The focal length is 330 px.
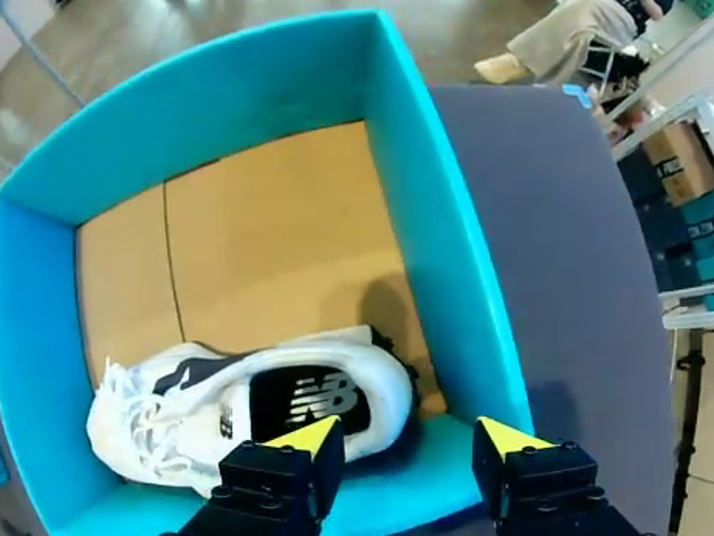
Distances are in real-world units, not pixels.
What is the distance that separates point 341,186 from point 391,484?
238 mm

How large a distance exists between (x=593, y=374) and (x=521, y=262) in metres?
0.15

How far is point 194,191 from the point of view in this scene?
285mm

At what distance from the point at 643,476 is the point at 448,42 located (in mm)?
1822

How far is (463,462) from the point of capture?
156 mm

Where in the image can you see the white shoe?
(256, 409)

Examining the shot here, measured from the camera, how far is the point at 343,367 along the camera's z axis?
0.544 feet

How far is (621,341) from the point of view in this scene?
269mm

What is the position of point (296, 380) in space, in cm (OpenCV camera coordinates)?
(-4.3, 7.6, 21.3)

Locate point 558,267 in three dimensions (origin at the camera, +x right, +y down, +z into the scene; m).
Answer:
(0.201, -0.005, 0.284)

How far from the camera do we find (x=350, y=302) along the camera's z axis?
26.9 cm

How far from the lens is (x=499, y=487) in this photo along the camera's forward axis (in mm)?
68

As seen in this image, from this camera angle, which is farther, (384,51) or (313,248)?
(313,248)

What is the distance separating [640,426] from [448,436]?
11.31 inches

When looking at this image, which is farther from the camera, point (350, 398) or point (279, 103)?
point (279, 103)

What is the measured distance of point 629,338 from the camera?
269mm

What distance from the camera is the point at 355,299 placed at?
0.885ft
